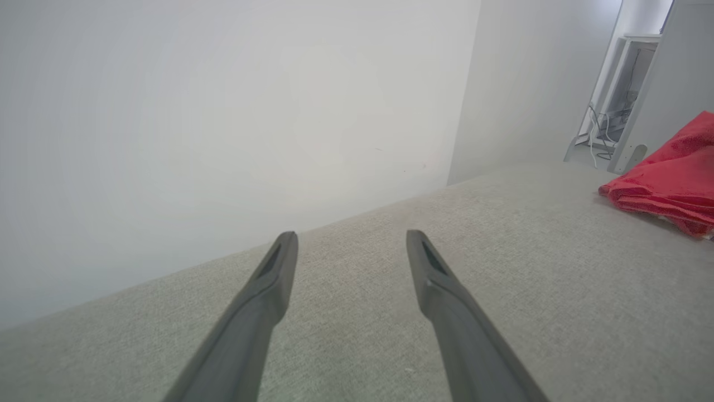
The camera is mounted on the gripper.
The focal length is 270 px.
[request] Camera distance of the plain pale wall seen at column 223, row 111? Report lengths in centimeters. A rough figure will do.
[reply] 38 centimeters
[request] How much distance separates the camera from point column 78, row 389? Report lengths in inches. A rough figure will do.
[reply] 6 inches
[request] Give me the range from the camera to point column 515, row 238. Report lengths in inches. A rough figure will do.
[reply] 11 inches
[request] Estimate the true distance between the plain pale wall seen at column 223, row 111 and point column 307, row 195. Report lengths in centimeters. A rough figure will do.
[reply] 20 centimeters
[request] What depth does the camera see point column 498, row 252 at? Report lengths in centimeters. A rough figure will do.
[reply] 25 centimeters
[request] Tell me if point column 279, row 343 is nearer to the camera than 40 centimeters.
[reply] Yes
